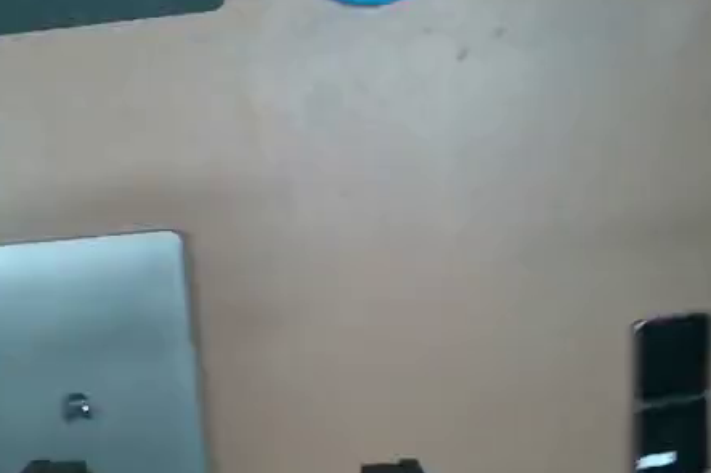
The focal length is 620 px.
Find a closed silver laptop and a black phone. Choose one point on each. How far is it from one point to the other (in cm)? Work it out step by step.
Closed silver laptop: pixel (74, 379), depth ≈ 55.0 cm
Black phone: pixel (671, 396), depth ≈ 59.0 cm
Gap across the image ≈ 55.9 cm
Depth gap = 59.0 − 55.0 = 4.0 cm
Distance = √(gap across the image² + depth gap²) = √(55.9² + 4.0²) = 56.0 cm
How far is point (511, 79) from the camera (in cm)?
51.8
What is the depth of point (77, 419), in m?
0.56
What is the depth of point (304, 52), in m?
0.51
